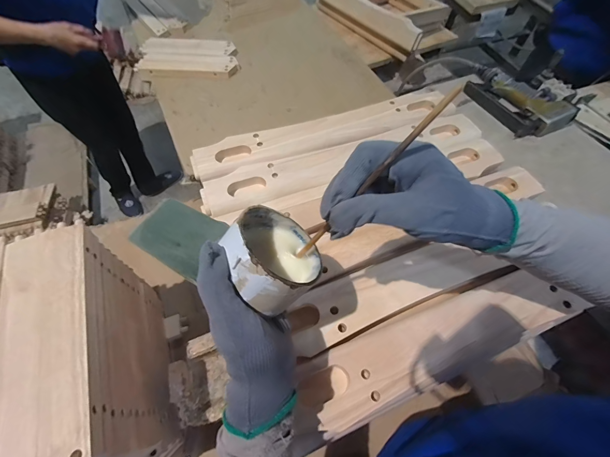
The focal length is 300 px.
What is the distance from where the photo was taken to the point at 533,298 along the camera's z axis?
372 millimetres

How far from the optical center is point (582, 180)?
57.7 centimetres

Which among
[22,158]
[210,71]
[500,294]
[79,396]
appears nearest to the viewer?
[79,396]

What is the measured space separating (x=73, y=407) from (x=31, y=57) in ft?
4.35

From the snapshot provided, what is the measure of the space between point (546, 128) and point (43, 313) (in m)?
0.90

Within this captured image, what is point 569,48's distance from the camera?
1.03 meters

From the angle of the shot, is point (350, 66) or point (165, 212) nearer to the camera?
point (165, 212)

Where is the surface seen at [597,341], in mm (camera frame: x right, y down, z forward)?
(528, 205, 534)

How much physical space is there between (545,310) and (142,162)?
1825 millimetres

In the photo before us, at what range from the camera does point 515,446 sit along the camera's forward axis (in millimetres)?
224

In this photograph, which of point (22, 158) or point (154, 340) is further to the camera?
point (22, 158)

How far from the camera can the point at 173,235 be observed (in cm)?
23.3

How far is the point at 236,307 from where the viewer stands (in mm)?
208

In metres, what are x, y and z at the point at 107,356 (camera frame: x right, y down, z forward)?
(-0.235, 0.153, 0.352)

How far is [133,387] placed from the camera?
1.298ft

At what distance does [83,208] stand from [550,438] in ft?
6.30

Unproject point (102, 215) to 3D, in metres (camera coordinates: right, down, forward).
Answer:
(-1.162, -0.073, 1.696)

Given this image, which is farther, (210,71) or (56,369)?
(210,71)

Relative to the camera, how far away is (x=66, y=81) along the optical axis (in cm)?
116.5

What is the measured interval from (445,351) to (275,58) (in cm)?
104.2

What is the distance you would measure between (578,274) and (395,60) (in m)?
1.09

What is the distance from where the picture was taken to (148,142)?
1.93 m

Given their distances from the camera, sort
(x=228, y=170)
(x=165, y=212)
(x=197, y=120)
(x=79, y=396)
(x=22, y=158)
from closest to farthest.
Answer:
1. (x=165, y=212)
2. (x=79, y=396)
3. (x=228, y=170)
4. (x=197, y=120)
5. (x=22, y=158)
